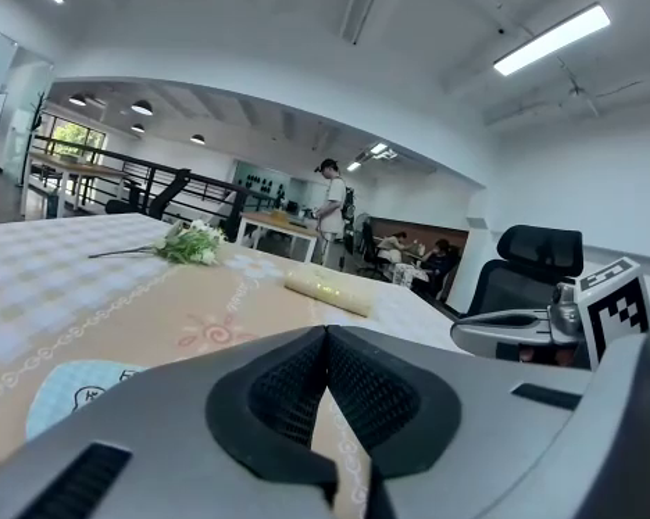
> How far does the point at (422,74) lie from the point of view of this shot? Answer in a sentence.
In this image, the depth of the point at (422,74) is roughly 227 cm.
> Determine whether the point at (414,58) or the point at (368,207) is closer to the camera. Answer in a sentence.
Of the point at (414,58) and the point at (368,207), the one in front from the camera's view is the point at (414,58).
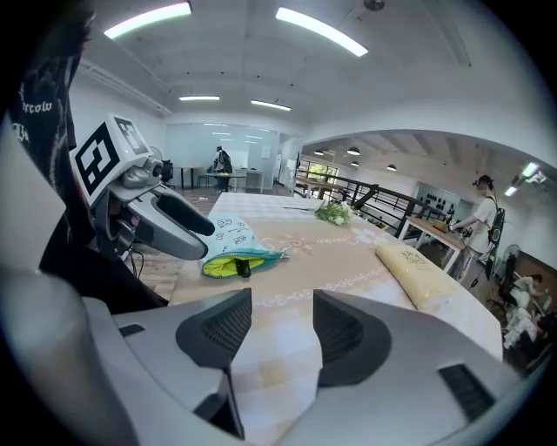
> How far does the point at (211,224) lie from the point of view of this shot? Answer in a sentence.
In this image, the depth of the point at (211,224) is roughly 20 cm.
> Determine whether the point at (183,221) or the point at (200,127) is closer to the camera. Answer in a sentence.
Of the point at (183,221) and the point at (200,127), the one in front from the camera's view is the point at (183,221).
